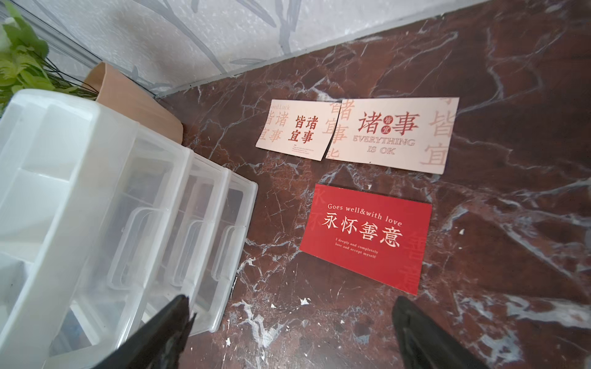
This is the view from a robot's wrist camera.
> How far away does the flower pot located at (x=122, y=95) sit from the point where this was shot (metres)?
0.414 metres
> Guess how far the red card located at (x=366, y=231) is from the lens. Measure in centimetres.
26.3 centimetres
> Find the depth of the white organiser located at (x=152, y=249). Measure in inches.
9.9 inches
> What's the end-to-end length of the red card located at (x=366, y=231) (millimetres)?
144 millimetres
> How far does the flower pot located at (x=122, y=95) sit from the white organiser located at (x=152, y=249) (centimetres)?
33.4 centimetres
